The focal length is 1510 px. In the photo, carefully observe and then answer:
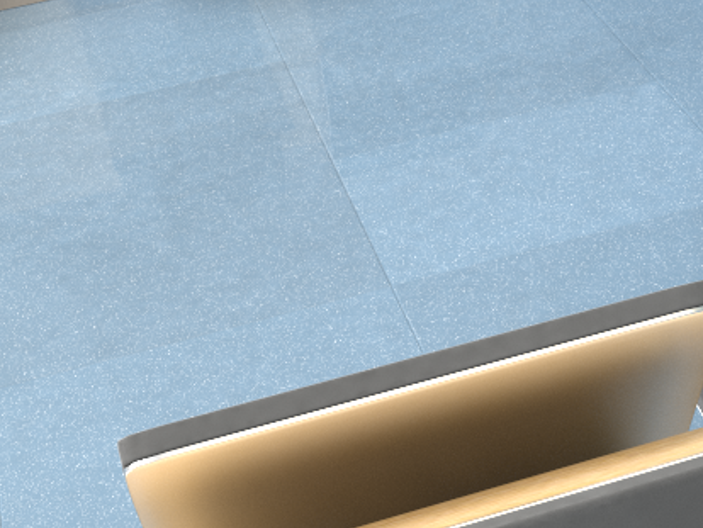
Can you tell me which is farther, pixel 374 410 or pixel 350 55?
pixel 350 55

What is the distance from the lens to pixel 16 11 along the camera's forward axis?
402 centimetres

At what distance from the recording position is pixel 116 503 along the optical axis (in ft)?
7.92

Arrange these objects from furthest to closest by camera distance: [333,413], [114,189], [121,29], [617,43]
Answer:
[121,29]
[617,43]
[114,189]
[333,413]

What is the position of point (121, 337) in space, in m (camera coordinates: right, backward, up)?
(-0.42, -2.78, -0.13)

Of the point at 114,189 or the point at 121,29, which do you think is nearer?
the point at 114,189

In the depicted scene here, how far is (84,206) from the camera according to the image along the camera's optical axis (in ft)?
10.4

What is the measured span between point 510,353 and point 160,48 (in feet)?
8.85

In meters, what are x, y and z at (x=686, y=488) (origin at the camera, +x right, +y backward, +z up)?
(0.23, -1.02, -0.15)

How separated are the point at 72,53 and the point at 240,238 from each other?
1.02 m

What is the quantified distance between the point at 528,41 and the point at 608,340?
241 centimetres

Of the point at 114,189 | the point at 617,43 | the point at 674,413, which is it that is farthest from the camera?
the point at 617,43

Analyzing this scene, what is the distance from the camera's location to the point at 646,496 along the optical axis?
3.33 ft

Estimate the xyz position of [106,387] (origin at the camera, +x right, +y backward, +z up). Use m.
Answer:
(-0.43, -2.66, -0.22)

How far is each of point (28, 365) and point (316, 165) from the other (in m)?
0.77

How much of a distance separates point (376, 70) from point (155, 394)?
116 centimetres

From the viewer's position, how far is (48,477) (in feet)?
8.17

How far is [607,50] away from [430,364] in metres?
2.39

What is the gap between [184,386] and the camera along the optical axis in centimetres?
264

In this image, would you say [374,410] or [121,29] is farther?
[121,29]

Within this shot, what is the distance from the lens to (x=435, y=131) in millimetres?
3227

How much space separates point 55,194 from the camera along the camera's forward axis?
3.23 metres

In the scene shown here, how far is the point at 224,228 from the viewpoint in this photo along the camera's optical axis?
303 centimetres
